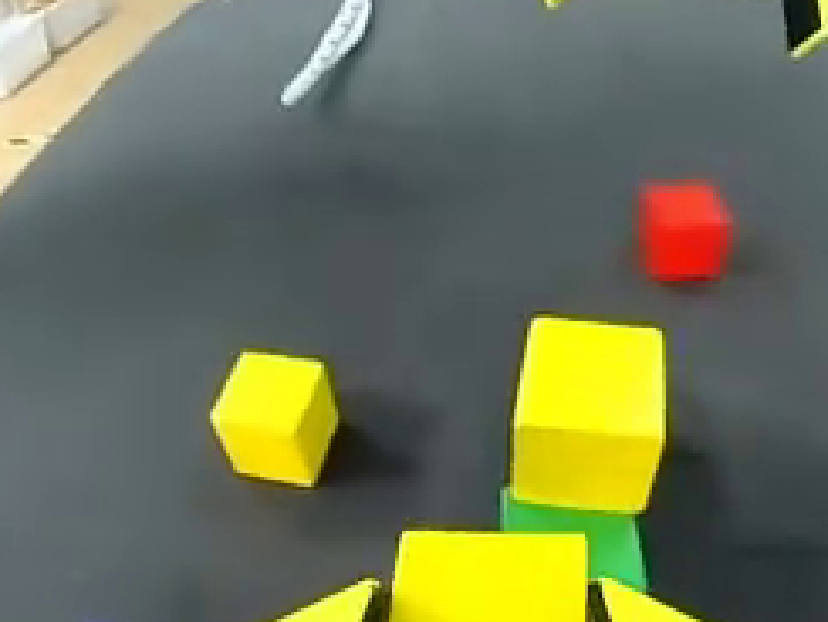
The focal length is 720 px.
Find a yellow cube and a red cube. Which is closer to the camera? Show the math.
Yellow cube: pixel (593, 373), depth: about 14.4 cm
Red cube: pixel (680, 218), depth: about 28.5 cm
Compare the depths: 14.4 < 28.5
Answer: yellow cube
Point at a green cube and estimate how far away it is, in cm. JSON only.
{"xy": [613, 539], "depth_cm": 15.1}
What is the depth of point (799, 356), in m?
0.268
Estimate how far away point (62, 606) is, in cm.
18.9
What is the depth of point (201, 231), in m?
0.325
